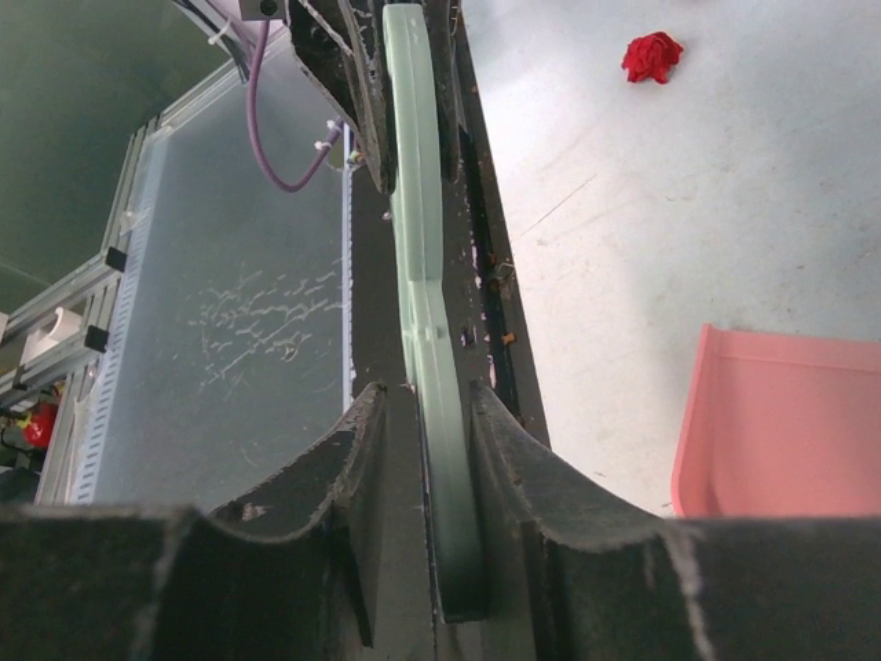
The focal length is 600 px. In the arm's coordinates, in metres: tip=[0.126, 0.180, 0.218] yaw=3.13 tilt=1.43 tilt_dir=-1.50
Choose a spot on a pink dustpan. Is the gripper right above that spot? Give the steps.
Pink dustpan: pixel (836, 427)
Where the gripper would land: (649, 534)
Gap right in the picture ≈ 0.096 m
Gap up in the picture ≈ 0.037 m
Picture right, in the arm's axes = (cos(yaw), sin(yaw)) = (cos(3.13), sin(3.13)) = (-1.000, 0.012)
Picture up, in the arm's axes = (-sin(yaw), cos(yaw)) = (-0.012, -1.000)
Move = gap right × picture right + gap up × picture up = 0.096 × (-1.000, 0.012) + 0.037 × (-0.012, -1.000) = (-0.096, -0.036) m
Target = tip + move = (0.126, 0.180) + (-0.096, -0.036) = (0.030, 0.144) m
Length of the move = √((-0.096)² + (-0.036)²) = 0.103 m
Lined up (within 0.02 m)? 0.103 ≥ 0.02, so no
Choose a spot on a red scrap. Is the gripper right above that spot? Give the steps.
Red scrap: pixel (654, 51)
Where the gripper would land: (649, 534)
Gap right in the picture ≈ 0.067 m
Gap up in the picture ≈ 0.309 m
Picture right, in the arm's axes = (cos(yaw), sin(yaw)) = (cos(3.13), sin(3.13)) = (-1.000, 0.012)
Picture up, in the arm's axes = (-sin(yaw), cos(yaw)) = (-0.012, -1.000)
Move = gap right × picture right + gap up × picture up = 0.067 × (-1.000, 0.012) + 0.309 × (-0.012, -1.000) = (-0.071, -0.308) m
Target = tip + move = (0.126, 0.180) + (-0.071, -0.308) = (0.055, -0.128) m
Length of the move = √((-0.071)² + (-0.308)²) = 0.316 m
Lined up (within 0.02 m)? 0.316 ≥ 0.02, so no
